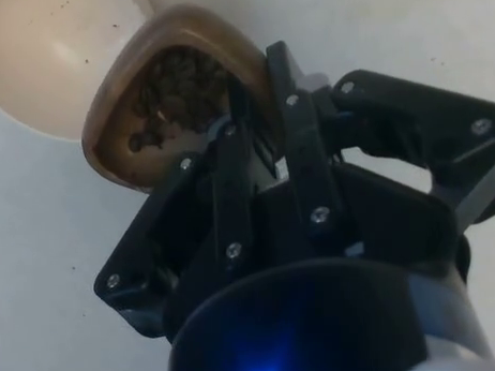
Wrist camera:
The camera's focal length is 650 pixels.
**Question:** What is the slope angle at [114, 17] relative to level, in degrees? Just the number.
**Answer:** 4

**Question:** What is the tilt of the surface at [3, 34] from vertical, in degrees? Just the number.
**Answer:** 23

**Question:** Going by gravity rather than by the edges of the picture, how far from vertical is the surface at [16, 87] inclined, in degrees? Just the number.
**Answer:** 14

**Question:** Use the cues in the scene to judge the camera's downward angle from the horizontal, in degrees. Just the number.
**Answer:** 48

